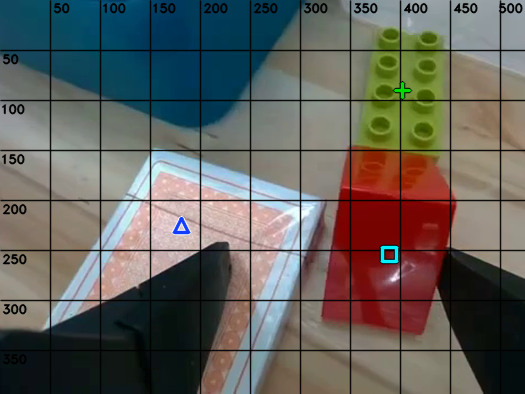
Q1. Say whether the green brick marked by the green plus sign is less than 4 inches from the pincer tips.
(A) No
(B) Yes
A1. B

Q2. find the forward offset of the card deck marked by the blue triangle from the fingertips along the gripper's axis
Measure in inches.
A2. 0.4 inches.

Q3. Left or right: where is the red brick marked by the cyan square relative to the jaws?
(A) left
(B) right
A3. B

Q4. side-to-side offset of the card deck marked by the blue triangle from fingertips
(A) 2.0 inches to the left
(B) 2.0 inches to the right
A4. A

